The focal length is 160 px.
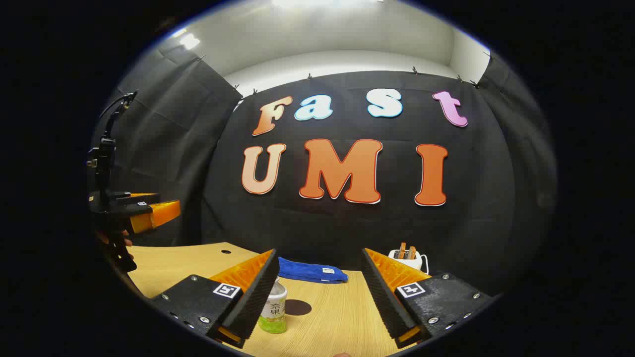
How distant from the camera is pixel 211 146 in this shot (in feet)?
3.063

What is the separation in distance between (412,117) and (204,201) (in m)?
1.320

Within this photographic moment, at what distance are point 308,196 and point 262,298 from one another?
566mm

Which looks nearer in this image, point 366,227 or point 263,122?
point 366,227

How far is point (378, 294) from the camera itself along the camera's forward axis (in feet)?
0.245

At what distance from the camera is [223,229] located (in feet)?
2.453

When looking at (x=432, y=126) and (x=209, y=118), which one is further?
(x=209, y=118)

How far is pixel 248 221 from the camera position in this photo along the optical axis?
2.340 feet

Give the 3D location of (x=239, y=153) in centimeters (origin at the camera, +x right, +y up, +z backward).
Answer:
(-47.5, 19.5, -86.1)

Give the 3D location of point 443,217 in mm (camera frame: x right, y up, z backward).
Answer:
(480, -155, -458)

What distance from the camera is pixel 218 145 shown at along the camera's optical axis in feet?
3.211

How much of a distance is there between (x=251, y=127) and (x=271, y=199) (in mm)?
586

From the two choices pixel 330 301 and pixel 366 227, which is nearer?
pixel 330 301

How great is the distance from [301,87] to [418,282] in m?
1.198

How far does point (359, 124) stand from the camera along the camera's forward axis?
672 millimetres

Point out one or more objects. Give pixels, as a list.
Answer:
- green-and-white label (274, 310)

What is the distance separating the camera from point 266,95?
1.016 meters

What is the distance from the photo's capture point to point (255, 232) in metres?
0.693
